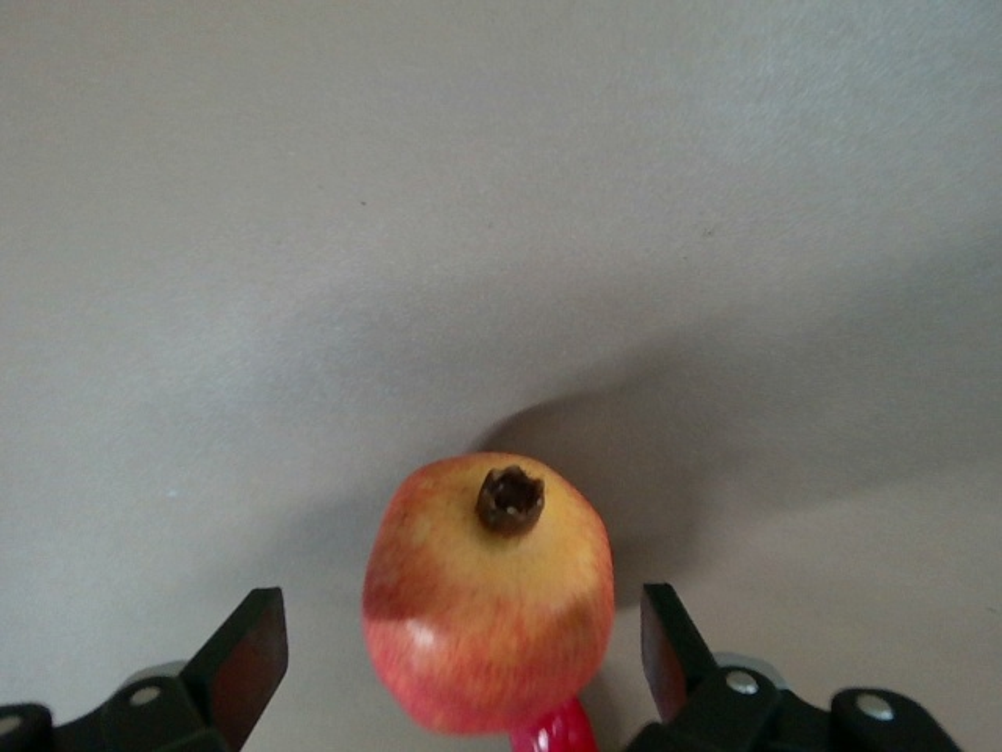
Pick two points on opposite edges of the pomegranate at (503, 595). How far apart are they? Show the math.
Physical span ~ 7.0 cm
Edges: (363, 584), (614, 605)
Span in the image = sqrt((614 - 363)**2 + (605 - 584)**2) = 252 px
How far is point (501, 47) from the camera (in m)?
0.18
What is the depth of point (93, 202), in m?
0.22
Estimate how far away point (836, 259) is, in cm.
17.1
